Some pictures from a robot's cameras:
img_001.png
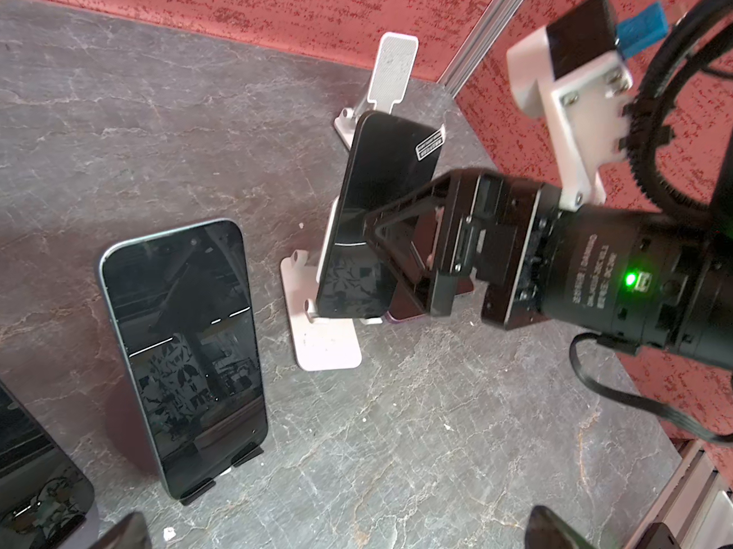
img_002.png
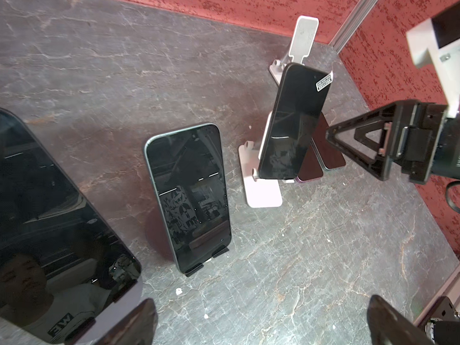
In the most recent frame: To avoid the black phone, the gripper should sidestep left.
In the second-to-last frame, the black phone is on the left.
